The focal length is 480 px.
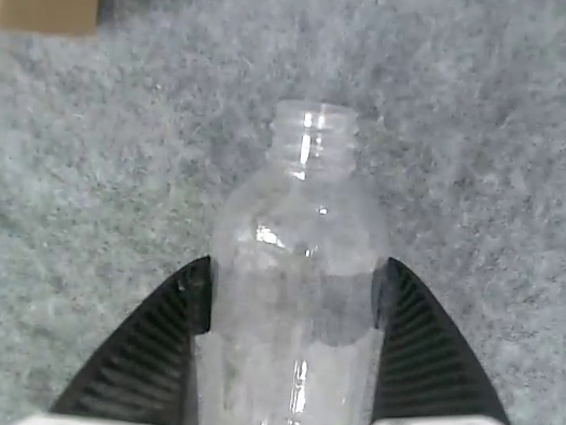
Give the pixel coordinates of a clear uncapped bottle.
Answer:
[298, 229]

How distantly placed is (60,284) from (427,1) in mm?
138

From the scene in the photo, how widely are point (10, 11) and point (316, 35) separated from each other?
0.246 ft

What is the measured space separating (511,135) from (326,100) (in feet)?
0.195

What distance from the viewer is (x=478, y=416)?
81mm

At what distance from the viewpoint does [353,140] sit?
14.0 cm

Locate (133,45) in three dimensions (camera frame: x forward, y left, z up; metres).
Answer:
(0.135, 0.041, 0.046)

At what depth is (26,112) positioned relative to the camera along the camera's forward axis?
0.456 feet

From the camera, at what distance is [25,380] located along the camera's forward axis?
16.3cm

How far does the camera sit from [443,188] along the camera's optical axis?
15.2cm

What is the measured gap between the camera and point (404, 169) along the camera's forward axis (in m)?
0.149

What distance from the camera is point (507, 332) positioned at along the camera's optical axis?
17.0 cm

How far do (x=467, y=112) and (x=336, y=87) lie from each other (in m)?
0.041

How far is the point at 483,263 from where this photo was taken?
0.527 feet

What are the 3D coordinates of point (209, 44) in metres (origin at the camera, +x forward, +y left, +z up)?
(0.135, 0.020, 0.047)
